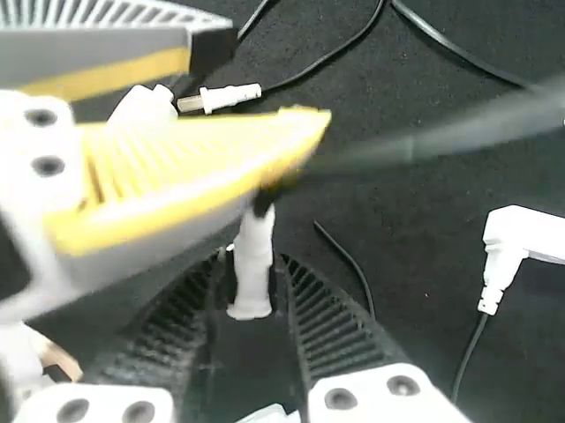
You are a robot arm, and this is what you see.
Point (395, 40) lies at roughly 0.27 meters from the camera.
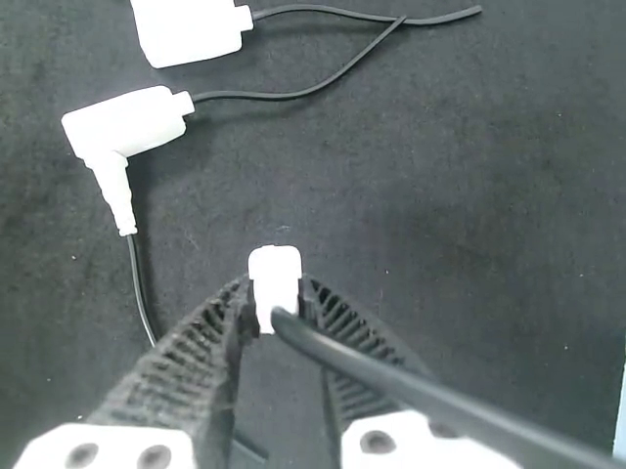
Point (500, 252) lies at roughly 0.23 meters from the camera.
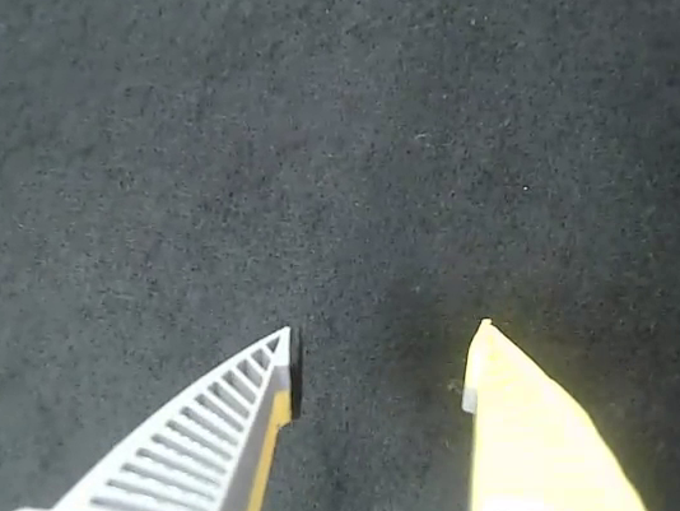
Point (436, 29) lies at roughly 0.16 meters from the camera.
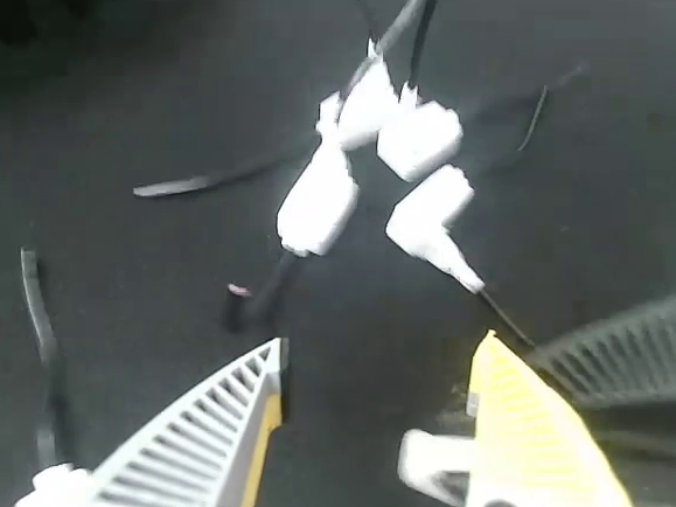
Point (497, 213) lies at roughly 0.33 meters from the camera.
